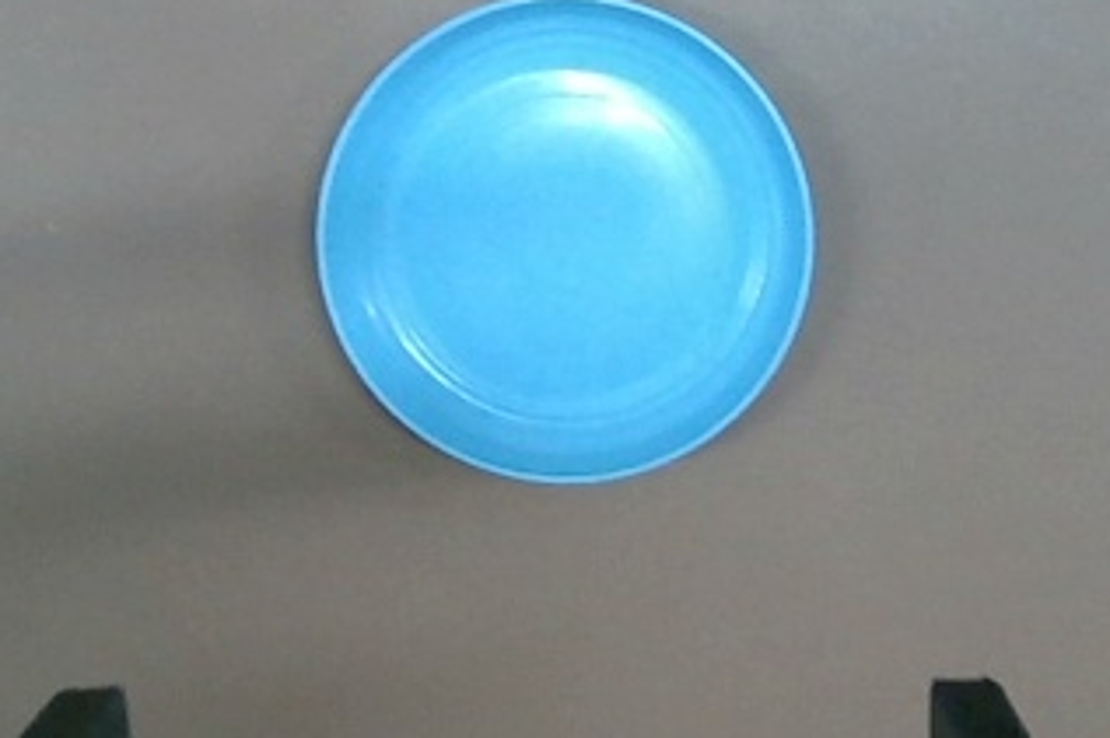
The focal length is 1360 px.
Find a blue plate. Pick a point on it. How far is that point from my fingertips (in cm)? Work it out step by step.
Where the fingertips would meet: pixel (532, 704), depth ≈ 16.4 cm
Blue plate: pixel (562, 208), depth ≈ 55.3 cm
Ahead = object depth - fingertip depth = 55.3 - 16.4 = 38.9 cm
Right of the fingertips ≈ -1.3 cm
Down from the fingertips ≈ -6.1 cm
Straight-line distance = √(ahead² + right² + down²) = √(38.9² + (-1.3)² + (-6.1)²) = 39.4 cm
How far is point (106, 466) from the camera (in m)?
0.575
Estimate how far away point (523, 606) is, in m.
0.583
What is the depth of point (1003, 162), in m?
0.557
